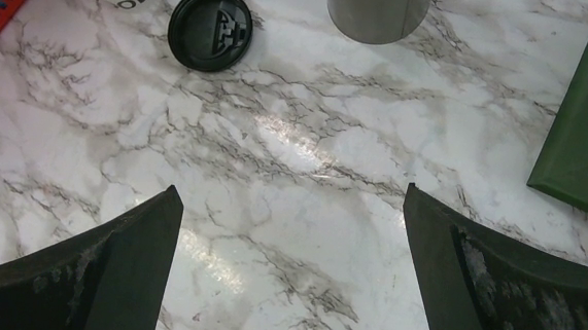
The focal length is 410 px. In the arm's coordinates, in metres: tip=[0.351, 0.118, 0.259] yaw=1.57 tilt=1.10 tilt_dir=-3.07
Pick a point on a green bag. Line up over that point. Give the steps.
Green bag: at (585, 166)
Going straight down, the gripper lands at: (336, 226)
Offset right in the picture: about 0.171 m
Offset up in the picture: about 0.032 m
Picture right, in the arm's axes = (cos(yaw), sin(yaw)) = (cos(1.57), sin(1.57)) = (0.001, 1.000)
Picture up, in the arm's axes = (-sin(yaw), cos(yaw)) = (-1.000, 0.001)
Move = offset right * picture right + offset up * picture up = 0.171 * (0.001, 1.000) + 0.032 * (-1.000, 0.001) = (-0.032, 0.171) m
Goal = tip + move = (0.351, 0.118) + (-0.032, 0.171) = (0.319, 0.289) m
Length of the move = sqrt((-0.032)^2 + 0.171^2) = 0.174 m
Already lined up (within 0.02 m)? 0.174 >= 0.02, so no
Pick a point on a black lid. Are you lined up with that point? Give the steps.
Black lid: at (209, 32)
Going straight down, the gripper lands at: (336, 226)
Offset right in the picture: about -0.130 m
Offset up in the picture: about 0.205 m
Picture right, in the arm's axes = (cos(yaw), sin(yaw)) = (cos(1.57), sin(1.57)) = (0.001, 1.000)
Picture up, in the arm's axes = (-sin(yaw), cos(yaw)) = (-1.000, 0.001)
Move = offset right * picture right + offset up * picture up = -0.130 * (0.001, 1.000) + 0.205 * (-1.000, 0.001) = (-0.205, -0.130) m
Goal = tip + move = (0.351, 0.118) + (-0.205, -0.130) = (0.146, -0.012) m
Length of the move = sqrt((-0.205)^2 + (-0.130)^2) = 0.243 m
Lined up (within 0.02 m)? 0.243 >= 0.02, so no
